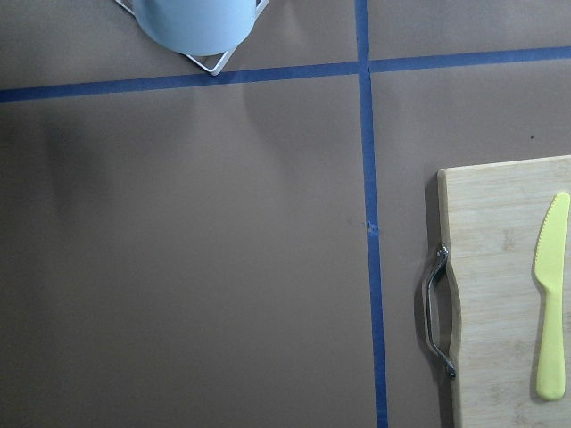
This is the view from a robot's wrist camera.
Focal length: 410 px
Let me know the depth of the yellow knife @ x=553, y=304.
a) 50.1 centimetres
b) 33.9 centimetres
b
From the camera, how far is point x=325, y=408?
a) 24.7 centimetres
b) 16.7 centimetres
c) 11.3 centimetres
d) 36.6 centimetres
d
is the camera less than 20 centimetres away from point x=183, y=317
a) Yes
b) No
b
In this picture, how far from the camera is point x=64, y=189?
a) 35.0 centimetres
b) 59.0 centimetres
a
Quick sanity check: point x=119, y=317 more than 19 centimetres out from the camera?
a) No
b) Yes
b
